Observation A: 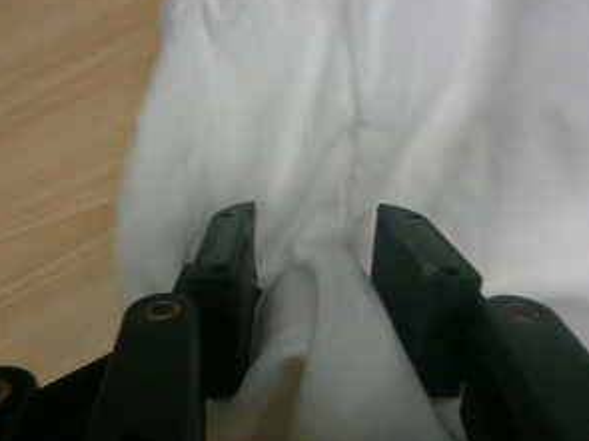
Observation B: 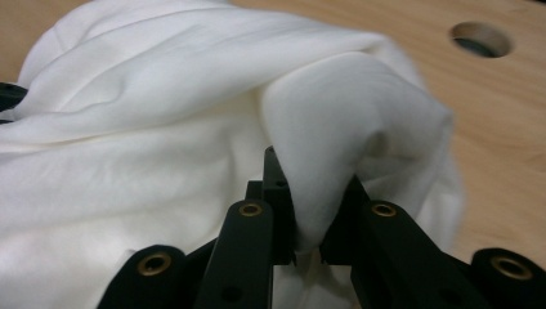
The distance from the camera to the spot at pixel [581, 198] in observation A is 5.3 inches.
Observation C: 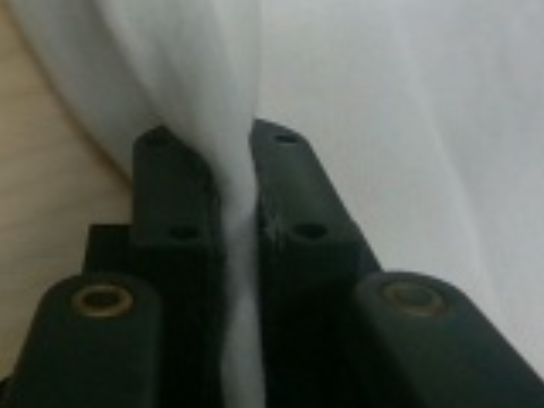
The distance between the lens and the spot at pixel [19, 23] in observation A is 8.1 inches.
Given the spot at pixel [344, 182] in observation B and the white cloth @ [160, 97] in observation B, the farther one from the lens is the white cloth @ [160, 97] in observation B.
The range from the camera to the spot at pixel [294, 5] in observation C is 6.0 inches.
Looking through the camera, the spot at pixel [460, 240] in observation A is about 4.6 inches away.
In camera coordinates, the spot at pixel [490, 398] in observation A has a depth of 2.6 inches.
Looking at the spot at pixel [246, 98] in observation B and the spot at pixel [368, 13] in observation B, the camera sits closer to the spot at pixel [246, 98] in observation B.
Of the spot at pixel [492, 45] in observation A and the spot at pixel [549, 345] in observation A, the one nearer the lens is the spot at pixel [549, 345] in observation A.
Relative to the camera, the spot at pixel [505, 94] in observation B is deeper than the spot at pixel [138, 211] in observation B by 2.7 inches.
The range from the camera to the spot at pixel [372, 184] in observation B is 4.6 inches.
